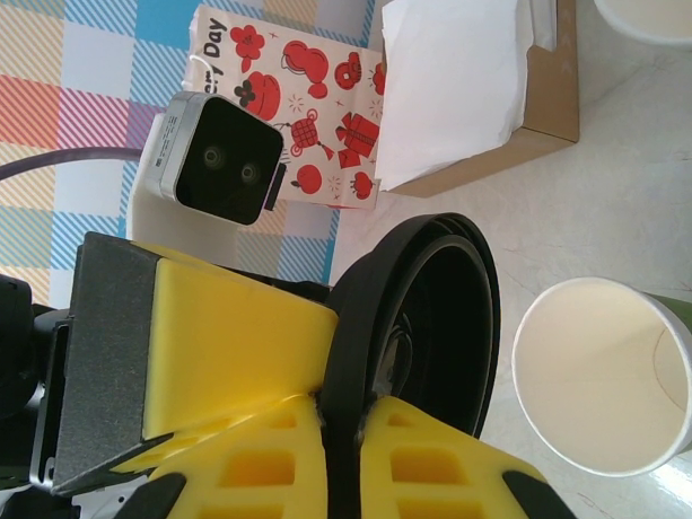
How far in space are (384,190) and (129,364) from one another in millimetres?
424

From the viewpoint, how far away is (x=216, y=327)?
8.7cm

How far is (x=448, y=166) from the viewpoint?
39.8 centimetres

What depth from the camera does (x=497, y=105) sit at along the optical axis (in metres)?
0.337

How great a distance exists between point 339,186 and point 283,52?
18.1 centimetres

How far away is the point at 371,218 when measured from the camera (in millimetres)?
640

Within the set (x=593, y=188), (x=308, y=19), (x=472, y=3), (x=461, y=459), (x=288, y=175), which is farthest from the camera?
(x=308, y=19)

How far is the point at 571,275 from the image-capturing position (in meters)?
0.341

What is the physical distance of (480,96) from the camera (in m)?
0.356

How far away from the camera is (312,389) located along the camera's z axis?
90 millimetres

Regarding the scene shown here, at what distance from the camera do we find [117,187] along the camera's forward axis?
0.651 meters

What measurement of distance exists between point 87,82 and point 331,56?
347mm

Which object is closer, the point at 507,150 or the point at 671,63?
the point at 671,63

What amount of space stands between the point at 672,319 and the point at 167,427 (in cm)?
19.2

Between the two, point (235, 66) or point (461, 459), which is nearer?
point (461, 459)

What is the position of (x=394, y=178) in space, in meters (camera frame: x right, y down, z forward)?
(0.051, -0.085, 0.470)

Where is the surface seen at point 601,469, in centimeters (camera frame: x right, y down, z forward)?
(11.1, 9.2, 19.5)

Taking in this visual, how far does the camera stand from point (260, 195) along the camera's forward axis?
18.2cm

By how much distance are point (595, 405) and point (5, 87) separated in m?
0.738

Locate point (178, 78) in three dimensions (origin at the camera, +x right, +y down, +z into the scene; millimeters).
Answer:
(-250, -272, 653)

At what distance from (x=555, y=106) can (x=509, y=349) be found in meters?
0.201

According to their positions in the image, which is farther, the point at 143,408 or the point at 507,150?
the point at 507,150

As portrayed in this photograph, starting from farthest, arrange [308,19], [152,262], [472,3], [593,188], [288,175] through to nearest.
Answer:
[308,19] > [288,175] > [472,3] > [593,188] > [152,262]
